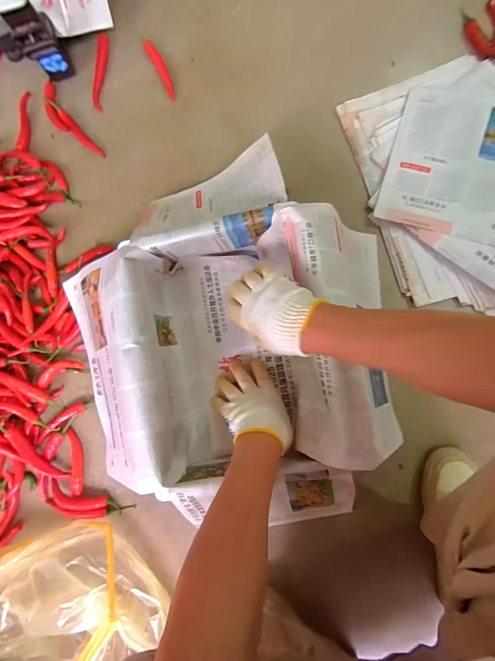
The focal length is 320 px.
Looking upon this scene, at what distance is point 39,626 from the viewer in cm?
53.5

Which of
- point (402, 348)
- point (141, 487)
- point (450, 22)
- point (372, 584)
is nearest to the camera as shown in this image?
point (402, 348)

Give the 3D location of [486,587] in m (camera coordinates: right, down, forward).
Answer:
(0.179, 0.192, 0.236)

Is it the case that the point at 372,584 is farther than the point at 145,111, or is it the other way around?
the point at 145,111

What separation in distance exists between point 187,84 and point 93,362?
1.970 feet

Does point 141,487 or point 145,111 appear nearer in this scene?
point 141,487

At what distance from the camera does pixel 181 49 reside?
66.6 cm

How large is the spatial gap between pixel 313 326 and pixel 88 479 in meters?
0.56

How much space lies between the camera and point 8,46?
0.71 metres

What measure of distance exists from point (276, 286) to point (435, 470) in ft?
1.35

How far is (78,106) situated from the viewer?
2.247ft

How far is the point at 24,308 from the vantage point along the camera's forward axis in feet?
2.07

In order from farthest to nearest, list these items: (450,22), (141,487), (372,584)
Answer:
(450,22) → (372,584) → (141,487)

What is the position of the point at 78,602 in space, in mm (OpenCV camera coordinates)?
(-280, 451, 524)

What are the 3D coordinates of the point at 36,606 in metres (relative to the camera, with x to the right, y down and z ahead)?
(-0.357, 0.467, 0.535)

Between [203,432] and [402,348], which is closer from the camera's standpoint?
[402,348]

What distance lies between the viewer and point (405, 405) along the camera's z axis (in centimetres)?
61.6

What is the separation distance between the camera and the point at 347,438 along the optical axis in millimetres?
425

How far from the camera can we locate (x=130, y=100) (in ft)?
2.22

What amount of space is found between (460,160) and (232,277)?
45.8cm

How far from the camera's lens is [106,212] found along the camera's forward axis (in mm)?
678

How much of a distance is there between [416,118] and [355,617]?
90.7 cm
